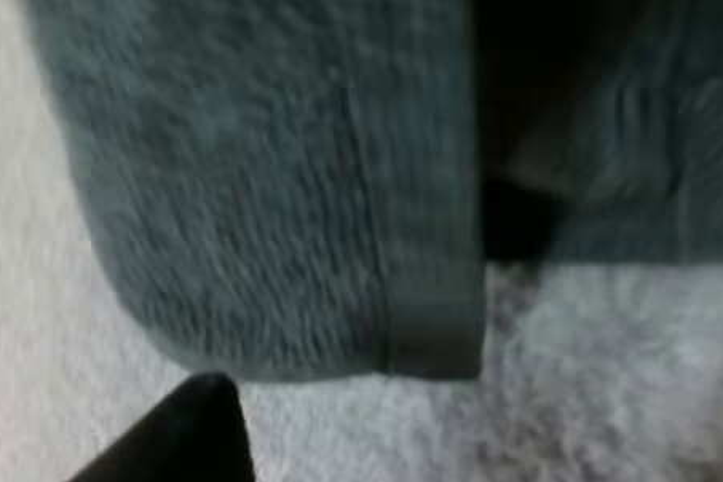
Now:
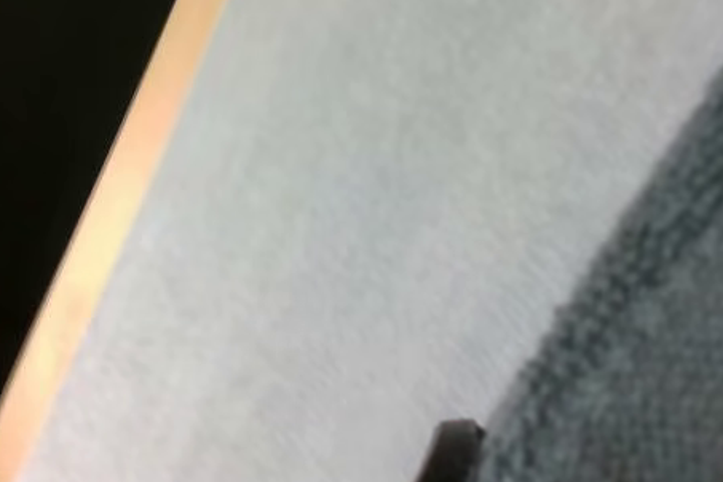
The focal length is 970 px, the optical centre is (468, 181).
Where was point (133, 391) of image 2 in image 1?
out of view
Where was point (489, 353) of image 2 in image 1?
out of view
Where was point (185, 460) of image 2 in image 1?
out of view
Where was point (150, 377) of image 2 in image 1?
out of view
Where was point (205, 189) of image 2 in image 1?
out of view
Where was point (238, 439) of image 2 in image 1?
out of view
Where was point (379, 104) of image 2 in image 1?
out of view
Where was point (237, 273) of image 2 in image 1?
out of view
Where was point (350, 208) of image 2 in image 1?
out of view
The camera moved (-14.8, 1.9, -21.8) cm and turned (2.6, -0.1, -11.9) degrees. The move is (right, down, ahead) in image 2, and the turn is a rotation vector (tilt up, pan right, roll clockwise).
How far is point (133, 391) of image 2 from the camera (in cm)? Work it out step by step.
In image 1: out of view, so can't triangulate
Estimated depth ≈ 60.5 cm
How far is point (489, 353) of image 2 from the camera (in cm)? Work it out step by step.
In image 1: out of view, so can't triangulate
Estimated depth ≈ 46.3 cm
